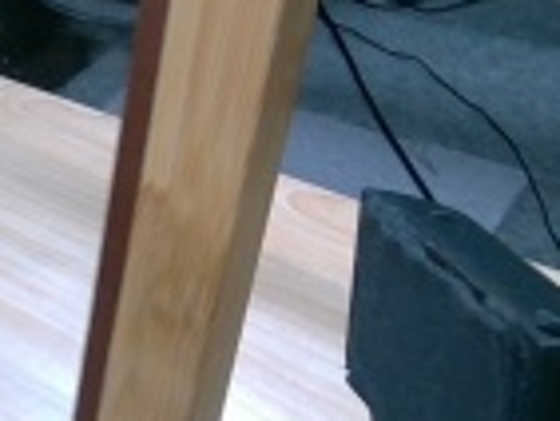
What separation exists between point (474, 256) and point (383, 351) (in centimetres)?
1.5

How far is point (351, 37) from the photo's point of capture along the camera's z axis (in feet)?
5.77

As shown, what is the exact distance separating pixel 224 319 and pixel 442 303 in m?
0.06

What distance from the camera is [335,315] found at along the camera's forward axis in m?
0.39

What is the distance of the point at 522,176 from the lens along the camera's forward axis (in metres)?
1.45

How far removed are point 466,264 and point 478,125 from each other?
1499mm

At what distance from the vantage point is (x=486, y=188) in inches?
56.47

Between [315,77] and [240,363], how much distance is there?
133.1 centimetres

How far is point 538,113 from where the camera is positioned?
5.150 ft

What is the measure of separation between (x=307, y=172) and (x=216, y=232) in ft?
4.38

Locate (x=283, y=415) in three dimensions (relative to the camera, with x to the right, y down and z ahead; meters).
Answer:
(0.000, 0.081, 0.352)

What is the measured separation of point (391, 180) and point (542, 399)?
1.38 meters

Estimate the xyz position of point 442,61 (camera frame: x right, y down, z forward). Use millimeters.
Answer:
(286, -275, 1696)

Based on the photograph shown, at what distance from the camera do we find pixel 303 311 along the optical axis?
0.39 metres

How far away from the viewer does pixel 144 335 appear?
0.470 feet

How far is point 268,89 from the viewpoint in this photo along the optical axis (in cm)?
12.7

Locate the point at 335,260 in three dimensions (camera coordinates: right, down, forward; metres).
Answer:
(0.023, 0.023, 0.416)

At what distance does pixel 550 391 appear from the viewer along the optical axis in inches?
2.97
